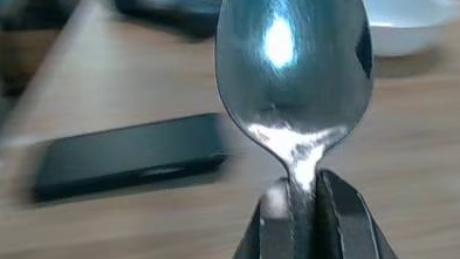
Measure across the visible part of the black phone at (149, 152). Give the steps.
Physical size ~ 13.3 cm
Endpoints: (36, 173), (221, 140)
Size in pixels = sqrt((221 - 36)**2 + (173 - 140)**2) = 188 px
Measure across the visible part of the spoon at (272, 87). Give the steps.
Physical size ~ 4.0 cm
Endpoints: (218, 87), (371, 87)
Size in pixels = 371 - 218 = 153 px
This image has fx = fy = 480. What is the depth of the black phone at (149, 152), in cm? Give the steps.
Depth = focal length * physical size / size in pixels = 480 * 13.3 / 188 = 34.0 cm
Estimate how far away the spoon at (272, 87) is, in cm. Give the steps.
Depth = focal length * physical size / size in pixels = 480 * 4.0 / 153 = 12.5 cm
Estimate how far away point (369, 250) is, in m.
0.076
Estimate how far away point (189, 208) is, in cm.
31.3
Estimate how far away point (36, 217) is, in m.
0.310
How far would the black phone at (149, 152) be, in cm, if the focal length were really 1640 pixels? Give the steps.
Depth = focal length * physical size / size in pixels = 1640 * 13.3 / 188 = 116.0 cm
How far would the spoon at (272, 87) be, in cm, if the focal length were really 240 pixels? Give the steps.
Depth = focal length * physical size / size in pixels = 240 * 4.0 / 153 = 6.3 cm
